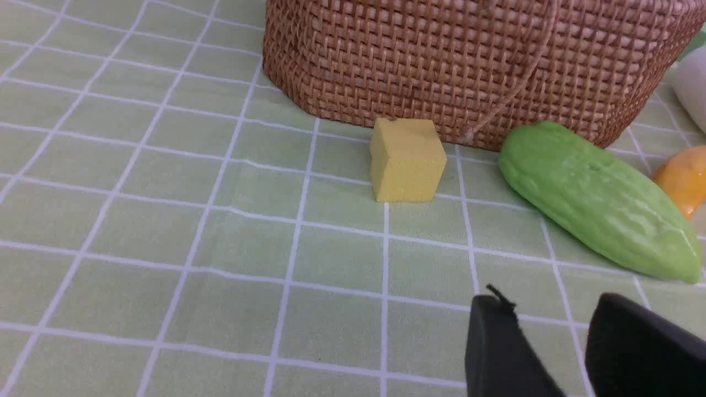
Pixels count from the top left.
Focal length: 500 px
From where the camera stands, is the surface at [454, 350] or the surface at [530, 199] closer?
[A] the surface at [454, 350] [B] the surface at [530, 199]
[A] the surface at [454, 350]
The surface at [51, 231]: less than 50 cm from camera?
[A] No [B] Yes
[B] Yes
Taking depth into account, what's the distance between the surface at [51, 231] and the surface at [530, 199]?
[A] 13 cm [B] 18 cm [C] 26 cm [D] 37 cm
[C] 26 cm
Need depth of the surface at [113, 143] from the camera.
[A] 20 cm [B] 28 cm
[B] 28 cm
